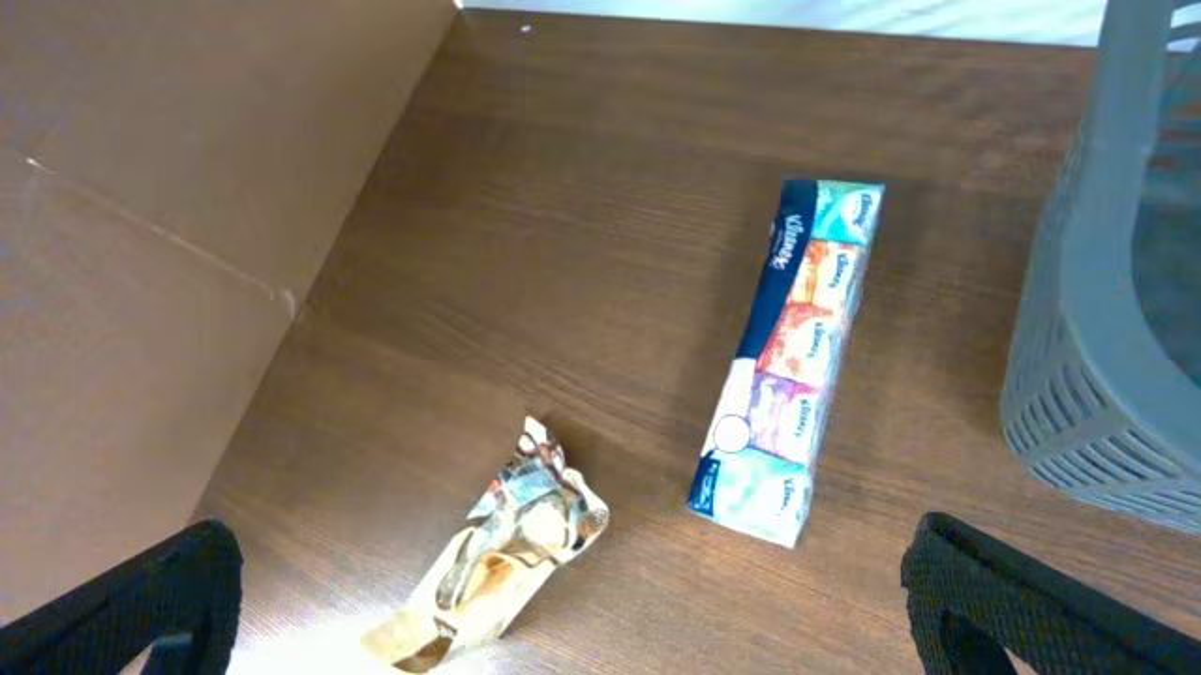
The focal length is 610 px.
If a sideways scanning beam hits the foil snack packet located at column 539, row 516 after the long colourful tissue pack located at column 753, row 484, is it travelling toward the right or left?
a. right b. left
b
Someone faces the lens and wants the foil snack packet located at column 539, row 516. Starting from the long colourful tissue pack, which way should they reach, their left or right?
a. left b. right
b
